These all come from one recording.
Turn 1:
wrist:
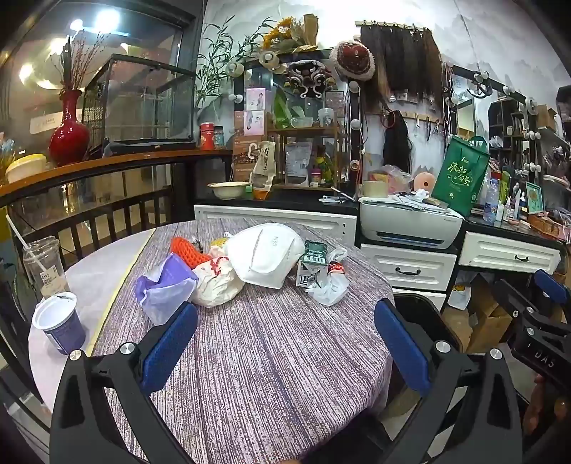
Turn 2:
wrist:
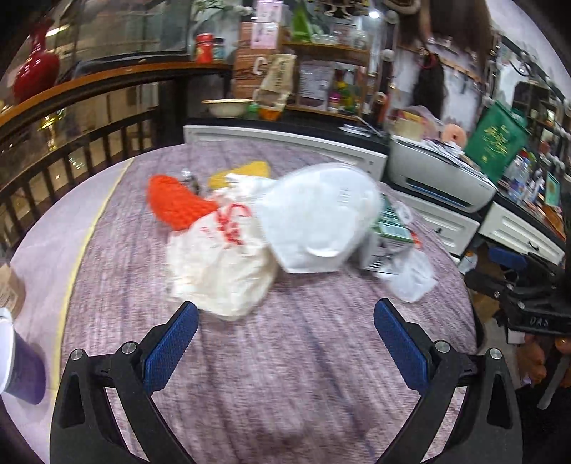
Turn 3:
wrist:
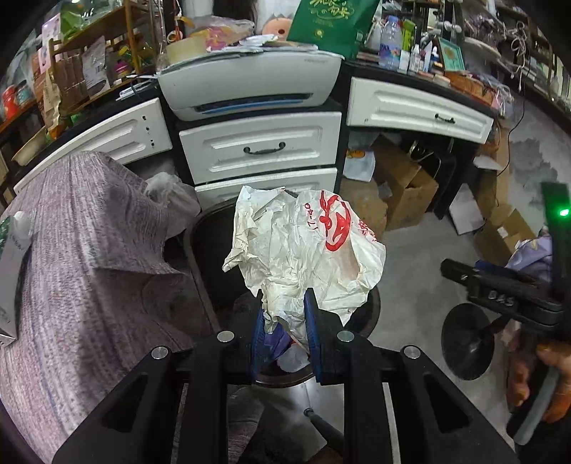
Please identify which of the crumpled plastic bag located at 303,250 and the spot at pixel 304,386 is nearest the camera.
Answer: The crumpled plastic bag located at 303,250
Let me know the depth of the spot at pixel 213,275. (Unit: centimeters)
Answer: 42.1 centimetres
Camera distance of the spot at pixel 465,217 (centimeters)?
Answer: 102.5 centimetres
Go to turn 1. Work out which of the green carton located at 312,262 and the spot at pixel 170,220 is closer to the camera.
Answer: The green carton located at 312,262
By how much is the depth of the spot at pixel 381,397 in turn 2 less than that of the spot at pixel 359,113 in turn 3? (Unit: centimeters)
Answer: 38.6 centimetres
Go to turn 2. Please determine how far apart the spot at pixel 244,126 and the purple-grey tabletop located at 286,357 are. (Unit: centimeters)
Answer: 75.0 centimetres
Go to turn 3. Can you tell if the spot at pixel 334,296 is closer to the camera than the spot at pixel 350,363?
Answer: Nope
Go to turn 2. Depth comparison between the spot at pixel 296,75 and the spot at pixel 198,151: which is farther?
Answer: The spot at pixel 296,75
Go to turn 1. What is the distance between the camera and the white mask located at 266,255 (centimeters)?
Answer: 32.9 centimetres
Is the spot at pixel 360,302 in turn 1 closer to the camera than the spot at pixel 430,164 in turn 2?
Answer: Yep
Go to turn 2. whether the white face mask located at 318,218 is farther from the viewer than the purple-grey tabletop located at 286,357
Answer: Yep
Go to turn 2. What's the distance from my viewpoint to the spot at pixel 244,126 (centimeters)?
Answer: 69.6 centimetres
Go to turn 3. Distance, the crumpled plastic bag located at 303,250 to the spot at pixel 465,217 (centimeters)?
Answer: 142.2 centimetres
